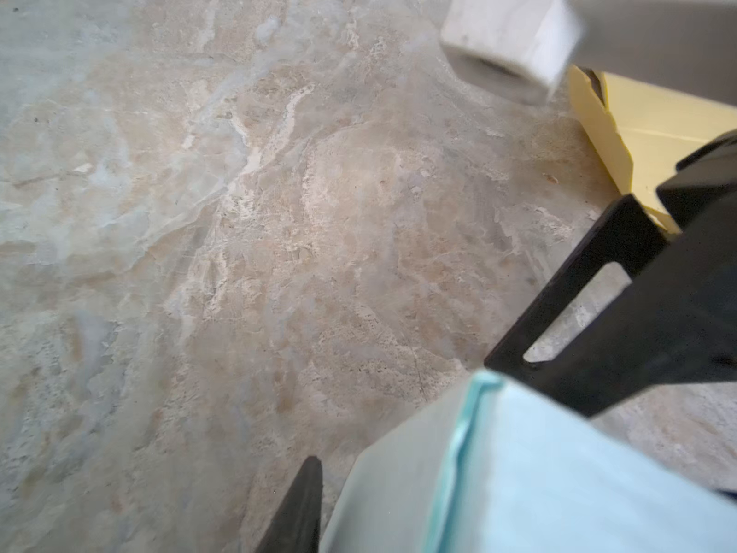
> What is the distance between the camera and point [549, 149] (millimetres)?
about 245 mm
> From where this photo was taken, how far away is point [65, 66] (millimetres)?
about 194 mm
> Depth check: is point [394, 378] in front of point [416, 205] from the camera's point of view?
yes
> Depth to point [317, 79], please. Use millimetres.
about 233 mm
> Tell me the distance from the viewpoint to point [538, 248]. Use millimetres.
about 196 mm
